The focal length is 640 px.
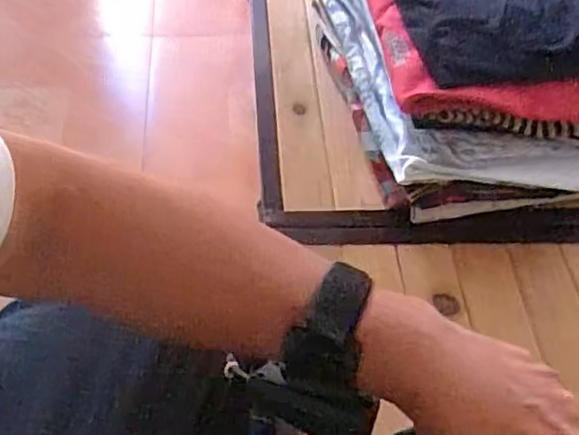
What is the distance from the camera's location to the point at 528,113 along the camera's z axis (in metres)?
0.523

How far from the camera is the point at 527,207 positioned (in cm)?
61.6

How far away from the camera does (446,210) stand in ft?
1.962

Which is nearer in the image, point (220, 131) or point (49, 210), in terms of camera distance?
point (49, 210)

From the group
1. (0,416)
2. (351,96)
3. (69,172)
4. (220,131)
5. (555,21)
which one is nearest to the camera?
(69,172)

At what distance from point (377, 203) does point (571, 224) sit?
18.4 centimetres

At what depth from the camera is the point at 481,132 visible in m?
0.547

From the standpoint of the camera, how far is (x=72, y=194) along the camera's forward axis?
1.045 ft

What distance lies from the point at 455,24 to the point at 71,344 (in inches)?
15.60

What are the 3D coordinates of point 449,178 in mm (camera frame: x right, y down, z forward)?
(137, -35, 559)

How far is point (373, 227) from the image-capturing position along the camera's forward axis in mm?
618

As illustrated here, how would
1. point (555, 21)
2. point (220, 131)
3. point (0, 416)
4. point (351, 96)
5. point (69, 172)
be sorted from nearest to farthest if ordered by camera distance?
point (69, 172), point (0, 416), point (555, 21), point (351, 96), point (220, 131)

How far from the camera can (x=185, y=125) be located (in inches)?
53.75

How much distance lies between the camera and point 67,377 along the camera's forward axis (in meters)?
0.445

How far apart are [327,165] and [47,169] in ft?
1.242

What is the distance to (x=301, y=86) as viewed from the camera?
2.330 ft

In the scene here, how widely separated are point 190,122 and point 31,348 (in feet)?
3.169

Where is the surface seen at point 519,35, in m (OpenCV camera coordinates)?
(0.189, -0.151, 0.532)

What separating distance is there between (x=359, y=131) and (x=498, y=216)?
15.3cm

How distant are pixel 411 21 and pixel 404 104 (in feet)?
0.290

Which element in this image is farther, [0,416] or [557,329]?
[557,329]

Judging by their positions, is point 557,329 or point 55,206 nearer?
point 55,206

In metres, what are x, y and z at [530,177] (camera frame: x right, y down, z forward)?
(0.207, -0.036, 0.565)
